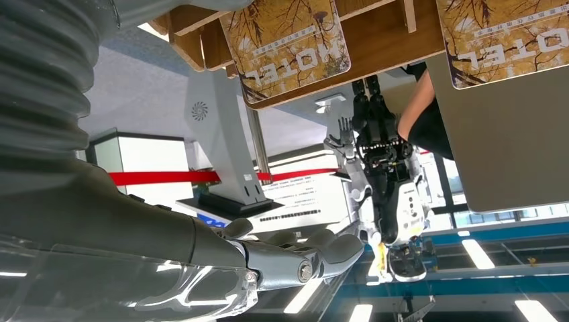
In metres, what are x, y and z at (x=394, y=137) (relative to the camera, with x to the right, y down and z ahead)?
(0.766, -0.190, 1.995)

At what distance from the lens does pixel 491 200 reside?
21.7 centimetres

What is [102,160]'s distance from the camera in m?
3.166

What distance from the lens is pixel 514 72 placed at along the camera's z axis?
123 mm

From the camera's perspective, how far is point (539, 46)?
0.120 metres

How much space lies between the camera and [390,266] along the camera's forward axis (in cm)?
191.5

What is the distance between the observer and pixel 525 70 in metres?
0.122

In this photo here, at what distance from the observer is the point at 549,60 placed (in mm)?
118

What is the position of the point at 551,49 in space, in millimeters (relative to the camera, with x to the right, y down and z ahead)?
(111, -48, 118)

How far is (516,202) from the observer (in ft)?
0.684

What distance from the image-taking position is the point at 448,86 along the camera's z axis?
0.837ft
